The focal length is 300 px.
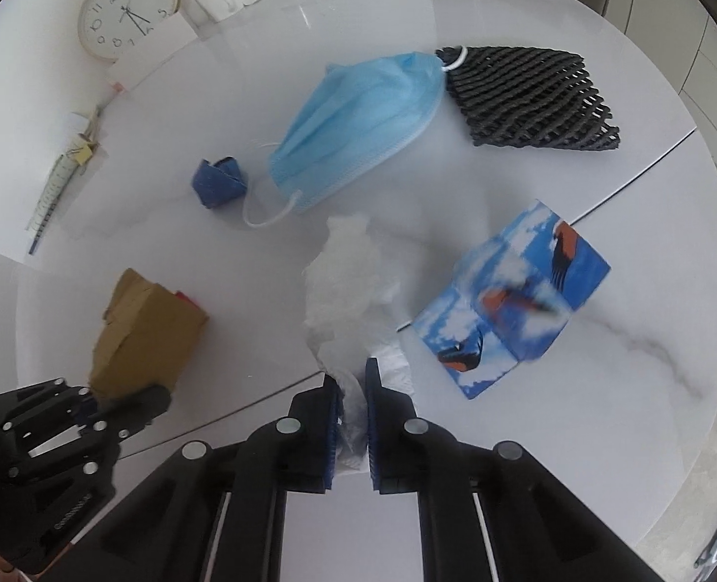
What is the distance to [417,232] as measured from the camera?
0.537 feet

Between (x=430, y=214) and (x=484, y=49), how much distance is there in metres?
0.154

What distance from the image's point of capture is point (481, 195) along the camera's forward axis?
6.32 inches

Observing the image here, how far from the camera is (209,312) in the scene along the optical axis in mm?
183

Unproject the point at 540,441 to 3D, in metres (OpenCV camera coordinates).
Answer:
(0.093, 0.076, 0.119)

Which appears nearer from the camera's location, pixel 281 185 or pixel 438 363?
pixel 438 363

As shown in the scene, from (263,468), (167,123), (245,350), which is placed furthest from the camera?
(167,123)

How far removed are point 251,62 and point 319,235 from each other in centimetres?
27.6

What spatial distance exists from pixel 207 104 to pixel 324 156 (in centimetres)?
22.3

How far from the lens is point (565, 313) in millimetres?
93

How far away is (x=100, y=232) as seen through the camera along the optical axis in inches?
10.11

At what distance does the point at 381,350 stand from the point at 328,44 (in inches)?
12.37

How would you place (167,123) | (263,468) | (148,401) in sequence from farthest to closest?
(167,123)
(148,401)
(263,468)

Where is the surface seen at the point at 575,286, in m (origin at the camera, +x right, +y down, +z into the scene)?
(0.089, -0.002, 0.101)

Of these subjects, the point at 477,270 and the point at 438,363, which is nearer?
the point at 477,270

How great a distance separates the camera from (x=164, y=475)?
0.171ft

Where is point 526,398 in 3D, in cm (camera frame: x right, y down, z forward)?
(8.4, 5.3, 12.8)

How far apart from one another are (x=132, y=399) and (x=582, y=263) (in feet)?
0.737

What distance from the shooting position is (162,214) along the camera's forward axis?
225 millimetres

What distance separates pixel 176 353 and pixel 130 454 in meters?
0.133

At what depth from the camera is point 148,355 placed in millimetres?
132

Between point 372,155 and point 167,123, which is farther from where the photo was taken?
point 167,123

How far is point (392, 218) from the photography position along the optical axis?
0.169 meters
